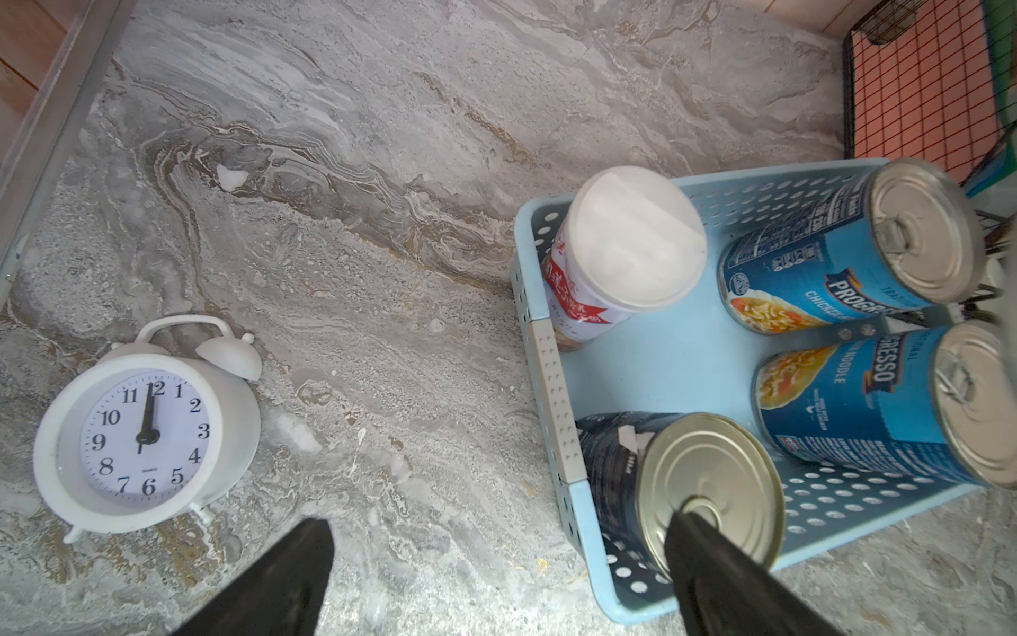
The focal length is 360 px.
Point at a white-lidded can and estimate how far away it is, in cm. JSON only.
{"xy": [626, 255], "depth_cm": 15.7}
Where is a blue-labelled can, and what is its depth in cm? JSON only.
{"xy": [881, 250], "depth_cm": 19.6}
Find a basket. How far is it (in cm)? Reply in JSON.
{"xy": [676, 361], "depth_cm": 28.4}
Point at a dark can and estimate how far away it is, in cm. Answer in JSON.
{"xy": [665, 462], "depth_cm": 15.8}
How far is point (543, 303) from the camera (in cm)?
19.0
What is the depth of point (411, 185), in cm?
27.6
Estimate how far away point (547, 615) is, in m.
0.236
